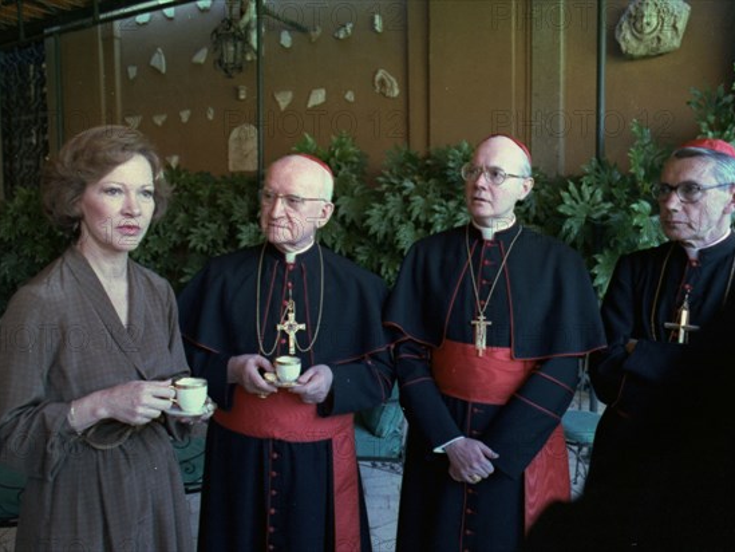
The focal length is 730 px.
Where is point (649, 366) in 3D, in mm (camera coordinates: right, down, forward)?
(870, 279, 2252)

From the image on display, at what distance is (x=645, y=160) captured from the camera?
4684mm

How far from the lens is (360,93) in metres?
7.20

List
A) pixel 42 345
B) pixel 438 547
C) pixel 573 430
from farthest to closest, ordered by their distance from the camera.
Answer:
pixel 573 430 → pixel 438 547 → pixel 42 345

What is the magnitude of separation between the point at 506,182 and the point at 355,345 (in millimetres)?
814

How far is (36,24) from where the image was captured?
9.58m

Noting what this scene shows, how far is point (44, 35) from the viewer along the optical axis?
6784 millimetres

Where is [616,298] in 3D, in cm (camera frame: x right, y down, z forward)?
(89, 8, 260)

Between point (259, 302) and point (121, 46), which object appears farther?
point (121, 46)

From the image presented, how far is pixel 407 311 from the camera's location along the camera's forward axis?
2757 millimetres

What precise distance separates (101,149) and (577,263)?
1709 mm

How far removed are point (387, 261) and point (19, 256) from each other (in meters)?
5.03

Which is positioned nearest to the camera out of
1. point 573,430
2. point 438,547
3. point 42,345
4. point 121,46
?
point 42,345

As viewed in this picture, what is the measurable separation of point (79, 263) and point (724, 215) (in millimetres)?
2008

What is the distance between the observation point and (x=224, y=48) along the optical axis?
6677 mm

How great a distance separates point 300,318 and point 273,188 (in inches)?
19.3

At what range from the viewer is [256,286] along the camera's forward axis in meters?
2.74

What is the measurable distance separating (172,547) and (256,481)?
611 millimetres

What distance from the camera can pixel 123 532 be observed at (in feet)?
6.09

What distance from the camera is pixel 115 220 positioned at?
1.96m

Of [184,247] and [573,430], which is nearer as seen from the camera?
[573,430]

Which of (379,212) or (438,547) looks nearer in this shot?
(438,547)

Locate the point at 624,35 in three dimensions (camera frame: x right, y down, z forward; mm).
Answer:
(1965, -1837, 5582)
